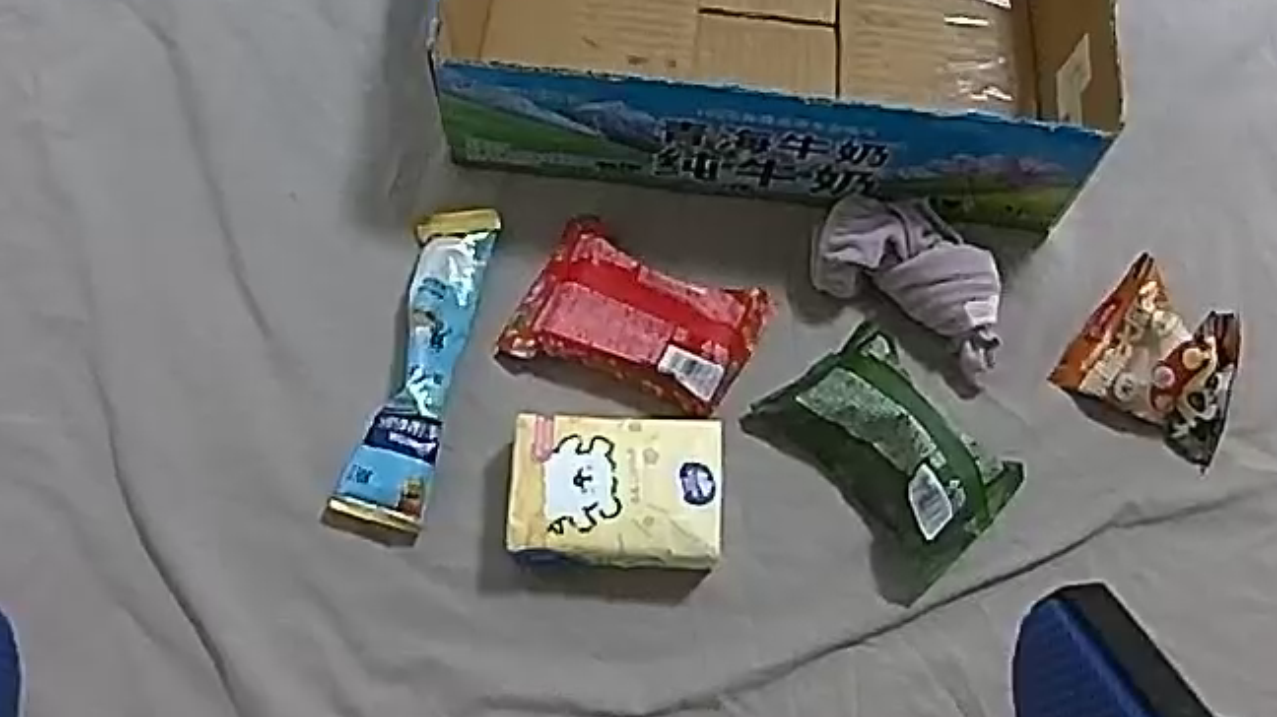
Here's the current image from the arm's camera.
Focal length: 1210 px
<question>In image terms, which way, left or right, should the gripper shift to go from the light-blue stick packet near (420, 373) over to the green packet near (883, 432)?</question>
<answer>Right.</answer>
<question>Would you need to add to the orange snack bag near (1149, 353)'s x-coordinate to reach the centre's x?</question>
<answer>No.</answer>
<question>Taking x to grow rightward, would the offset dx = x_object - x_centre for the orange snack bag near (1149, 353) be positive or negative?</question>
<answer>Positive.</answer>
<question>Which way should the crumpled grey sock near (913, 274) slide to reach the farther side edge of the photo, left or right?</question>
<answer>Left.</answer>
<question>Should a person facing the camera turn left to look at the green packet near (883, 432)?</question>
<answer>Yes.</answer>
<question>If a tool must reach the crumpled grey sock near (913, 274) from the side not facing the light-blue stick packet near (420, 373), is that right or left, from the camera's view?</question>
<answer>Right.</answer>
